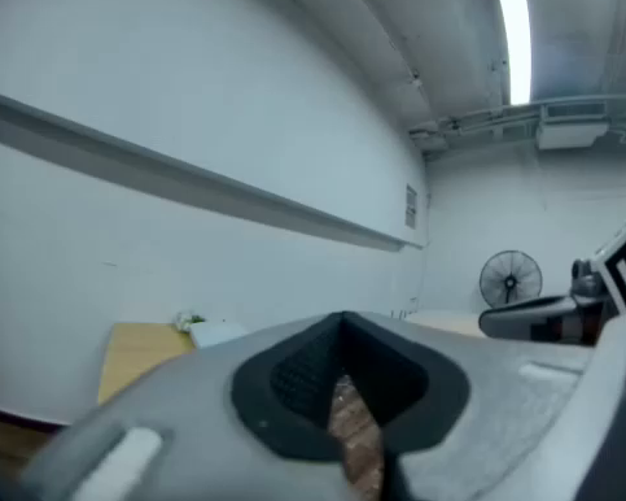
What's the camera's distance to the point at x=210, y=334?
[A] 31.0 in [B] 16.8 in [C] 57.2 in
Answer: [A] 31.0 in
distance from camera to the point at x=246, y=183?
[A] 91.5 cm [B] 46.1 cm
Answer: [A] 91.5 cm
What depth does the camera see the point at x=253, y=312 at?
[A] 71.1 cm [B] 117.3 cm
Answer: [B] 117.3 cm
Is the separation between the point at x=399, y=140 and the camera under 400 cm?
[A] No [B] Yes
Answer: [B] Yes
